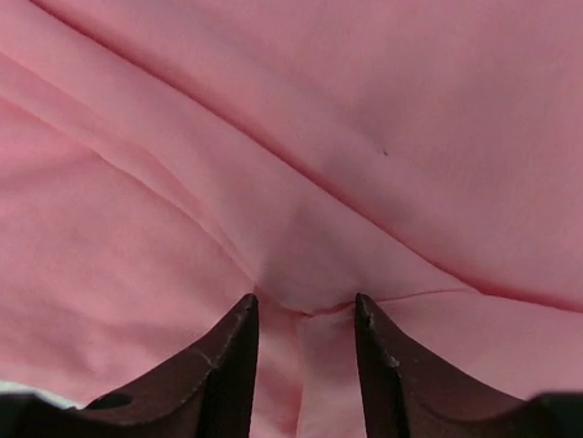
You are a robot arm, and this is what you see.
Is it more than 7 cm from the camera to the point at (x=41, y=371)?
Yes

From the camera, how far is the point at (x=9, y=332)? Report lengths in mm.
Roughly 158 mm

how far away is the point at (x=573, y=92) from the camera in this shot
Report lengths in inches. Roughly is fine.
Roughly 6 in

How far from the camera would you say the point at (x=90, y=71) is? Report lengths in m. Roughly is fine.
Roughly 0.14 m

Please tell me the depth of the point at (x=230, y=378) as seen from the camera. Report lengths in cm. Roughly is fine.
Roughly 10 cm

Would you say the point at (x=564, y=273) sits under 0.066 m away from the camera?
No

